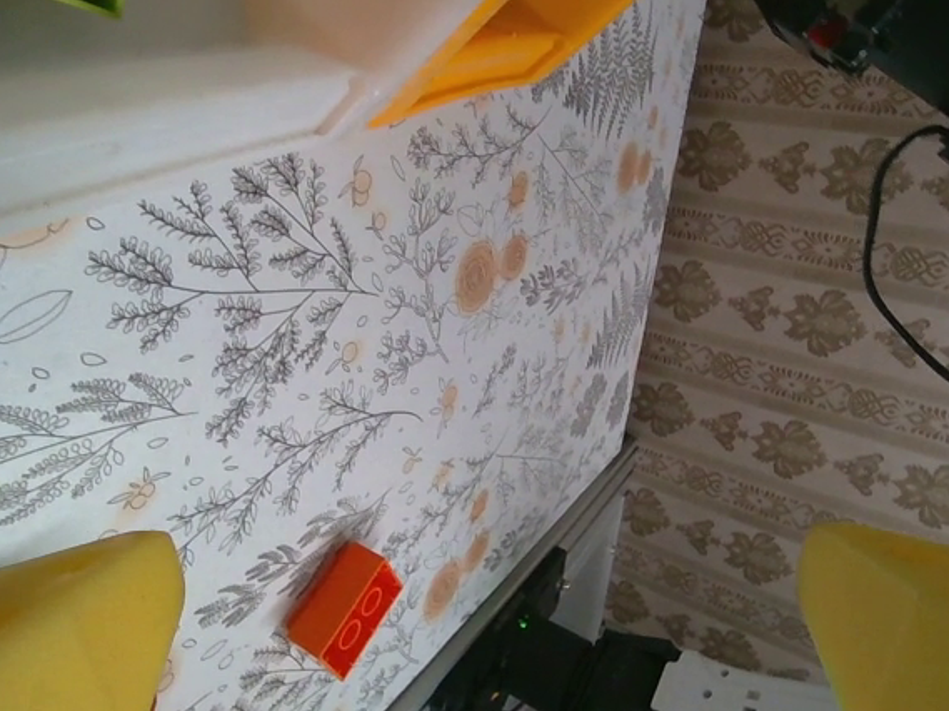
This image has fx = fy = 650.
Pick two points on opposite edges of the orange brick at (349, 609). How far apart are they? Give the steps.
Physical size ≈ 3.8 cm
Opposite edges: (311, 583), (377, 628)
Size in the image = sqrt((377 - 311)^2 + (628 - 583)^2) = 80 px
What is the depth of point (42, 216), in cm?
12.5
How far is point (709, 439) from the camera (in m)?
0.720
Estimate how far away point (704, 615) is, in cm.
78.0
